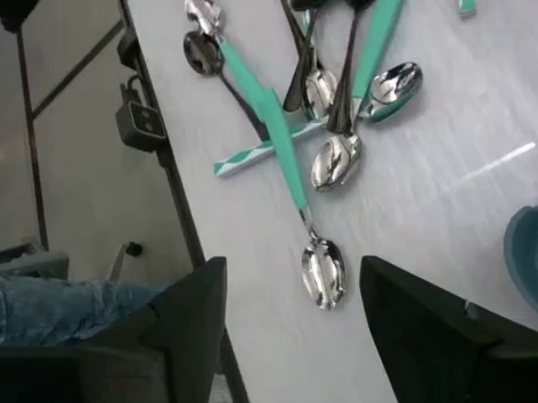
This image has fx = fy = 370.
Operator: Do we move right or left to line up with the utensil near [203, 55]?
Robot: Left.
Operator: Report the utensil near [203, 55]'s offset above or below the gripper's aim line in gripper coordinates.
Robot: Up: 2.8 inches.
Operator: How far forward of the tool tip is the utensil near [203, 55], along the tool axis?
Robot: 13.1 inches.
